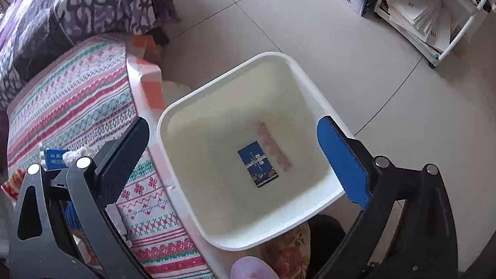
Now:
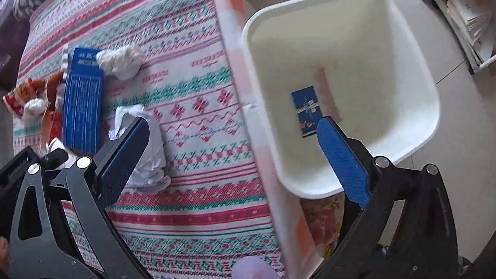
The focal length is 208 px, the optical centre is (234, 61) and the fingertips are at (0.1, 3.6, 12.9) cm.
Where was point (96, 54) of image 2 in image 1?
[62, 155]
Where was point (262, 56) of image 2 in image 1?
[185, 138]
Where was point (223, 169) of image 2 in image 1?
[164, 233]
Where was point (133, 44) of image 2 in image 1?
[86, 145]
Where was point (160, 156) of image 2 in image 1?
[120, 227]
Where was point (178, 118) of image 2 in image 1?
[127, 199]
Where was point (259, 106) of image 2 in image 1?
[177, 186]
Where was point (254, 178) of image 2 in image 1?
[186, 238]
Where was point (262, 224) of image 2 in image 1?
[202, 270]
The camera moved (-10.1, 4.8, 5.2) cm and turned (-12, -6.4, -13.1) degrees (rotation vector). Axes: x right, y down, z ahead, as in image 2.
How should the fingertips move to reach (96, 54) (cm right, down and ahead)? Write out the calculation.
In image 1: (62, 155)
Lens distortion: too large to triangulate
Depth ≈ 24.6 cm
Right of the camera ≈ -19.6 cm
Down from the camera ≈ -1.0 cm
From the fingertips = (right, down, depth) - fingertips = (-19.6, -1.0, 24.6) - (0.1, 3.6, 12.9) = (-19.7, -4.6, 11.7) cm
Between the fingers? no
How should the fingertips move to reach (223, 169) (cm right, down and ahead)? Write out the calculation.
In image 1: (164, 233)
Lens distortion: too large to triangulate
Depth ≈ 18.9 cm
Right of the camera ≈ -1.1 cm
Down from the camera ≈ 10.8 cm
From the fingertips = (right, down, depth) - fingertips = (-1.1, 10.8, 18.9) - (0.1, 3.6, 12.9) = (-1.2, 7.2, 6.0) cm
Between the fingers? no
